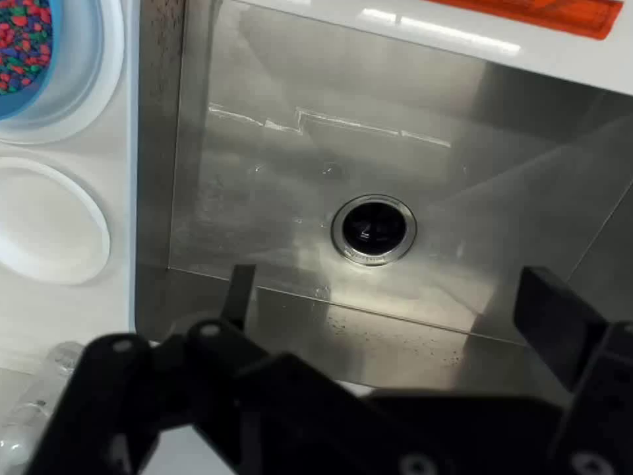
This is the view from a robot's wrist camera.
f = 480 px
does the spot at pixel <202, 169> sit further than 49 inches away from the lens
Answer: no
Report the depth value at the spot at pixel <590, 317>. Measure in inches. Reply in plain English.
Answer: From the lens, the spot at pixel <590, 317> is about 5 inches away.
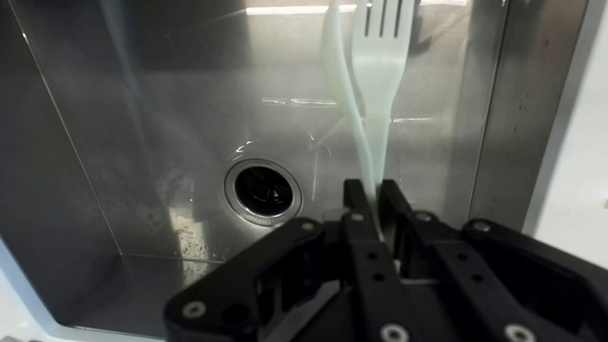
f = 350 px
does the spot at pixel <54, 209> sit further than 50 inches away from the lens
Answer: no
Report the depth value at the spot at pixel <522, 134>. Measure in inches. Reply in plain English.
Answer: From the lens, the spot at pixel <522, 134> is about 11 inches away.
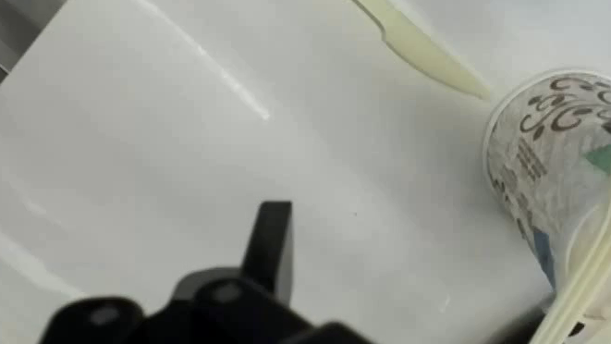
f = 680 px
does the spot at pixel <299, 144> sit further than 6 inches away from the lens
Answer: yes
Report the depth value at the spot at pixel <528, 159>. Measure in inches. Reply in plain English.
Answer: From the lens, the spot at pixel <528, 159> is about 12 inches away.
